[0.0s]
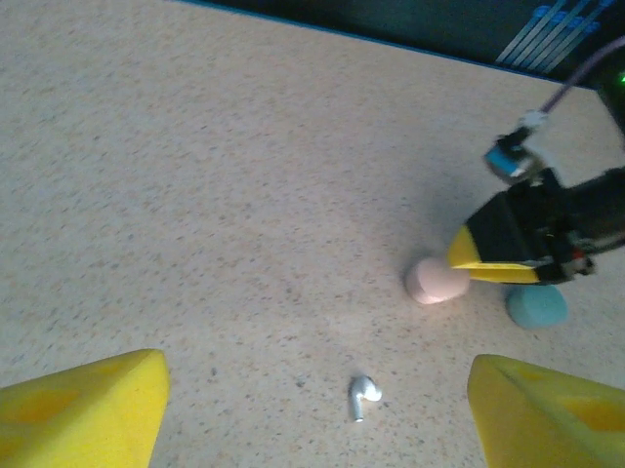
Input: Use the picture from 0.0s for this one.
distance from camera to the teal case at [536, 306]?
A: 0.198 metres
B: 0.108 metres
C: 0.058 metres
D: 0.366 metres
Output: D
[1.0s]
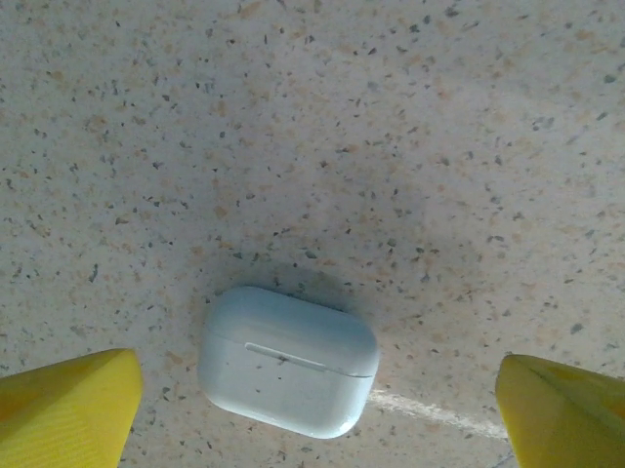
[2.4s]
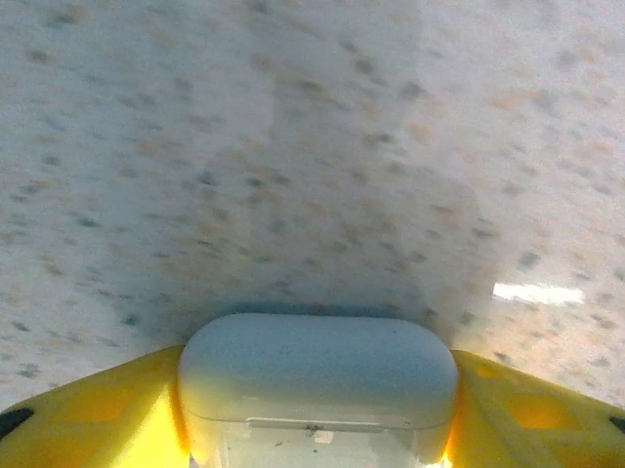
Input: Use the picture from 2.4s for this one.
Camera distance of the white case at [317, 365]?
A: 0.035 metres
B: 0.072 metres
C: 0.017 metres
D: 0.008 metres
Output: B
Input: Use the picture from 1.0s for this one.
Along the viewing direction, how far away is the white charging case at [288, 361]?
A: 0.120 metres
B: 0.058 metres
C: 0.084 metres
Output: A
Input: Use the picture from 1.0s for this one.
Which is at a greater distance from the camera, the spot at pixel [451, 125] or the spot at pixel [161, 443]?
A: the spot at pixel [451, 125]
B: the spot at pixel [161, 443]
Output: B
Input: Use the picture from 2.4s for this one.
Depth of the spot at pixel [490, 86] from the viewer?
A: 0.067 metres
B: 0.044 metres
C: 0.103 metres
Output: A
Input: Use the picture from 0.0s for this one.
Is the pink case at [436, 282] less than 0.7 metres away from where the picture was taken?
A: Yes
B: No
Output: A
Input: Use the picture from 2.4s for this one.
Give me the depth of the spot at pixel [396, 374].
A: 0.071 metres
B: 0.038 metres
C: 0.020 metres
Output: A
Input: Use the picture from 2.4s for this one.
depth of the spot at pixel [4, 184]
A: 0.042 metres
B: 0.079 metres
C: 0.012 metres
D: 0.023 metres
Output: B
